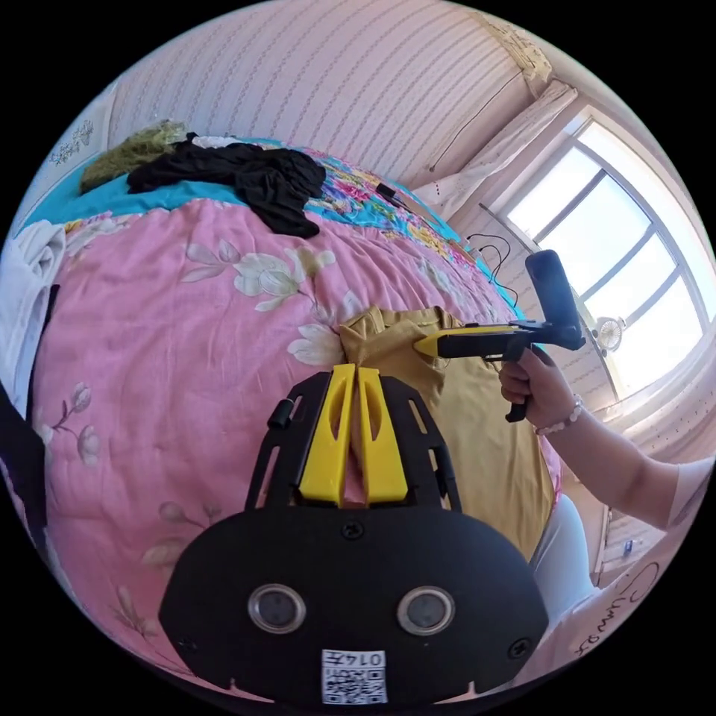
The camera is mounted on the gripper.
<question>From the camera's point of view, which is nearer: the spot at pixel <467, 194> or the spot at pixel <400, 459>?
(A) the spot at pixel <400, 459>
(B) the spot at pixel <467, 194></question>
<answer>A</answer>
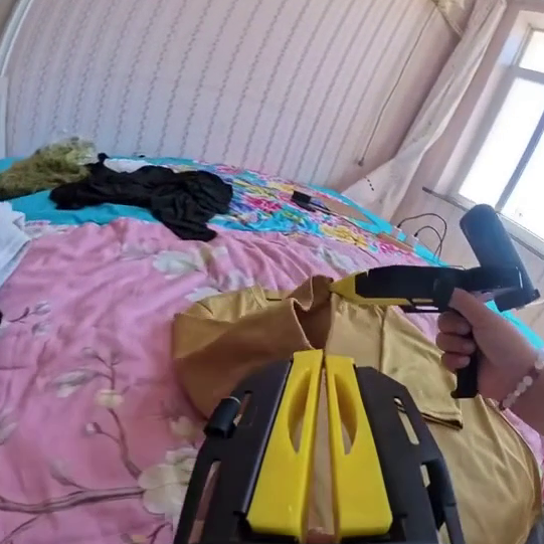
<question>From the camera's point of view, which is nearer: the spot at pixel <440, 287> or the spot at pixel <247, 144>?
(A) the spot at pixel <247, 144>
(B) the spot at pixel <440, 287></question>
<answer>B</answer>
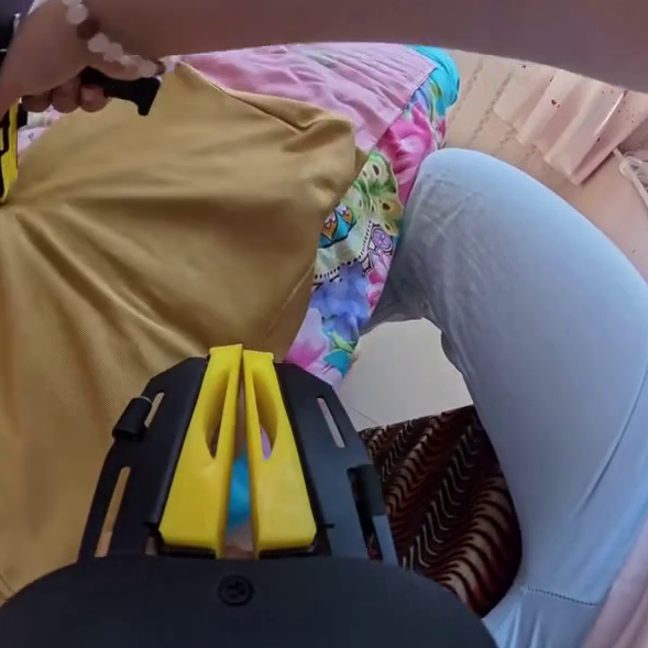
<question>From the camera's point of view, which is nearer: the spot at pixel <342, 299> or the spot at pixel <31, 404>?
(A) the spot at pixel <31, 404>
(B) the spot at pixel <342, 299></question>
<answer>A</answer>
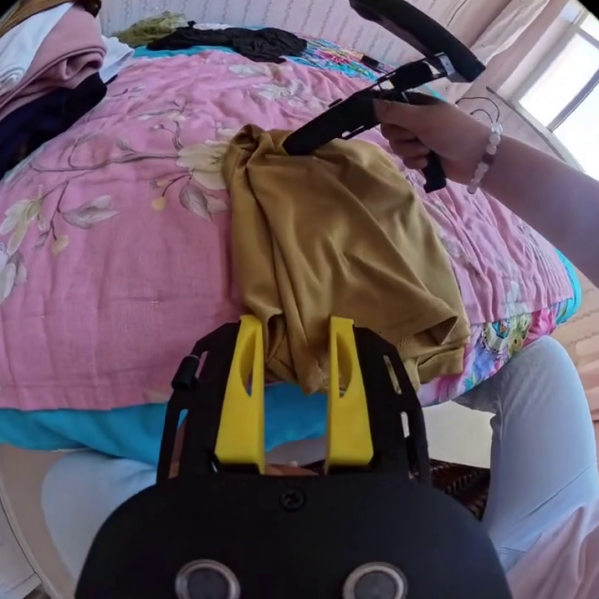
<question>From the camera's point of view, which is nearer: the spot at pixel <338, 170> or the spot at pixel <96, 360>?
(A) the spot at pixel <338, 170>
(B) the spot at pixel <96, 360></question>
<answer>B</answer>
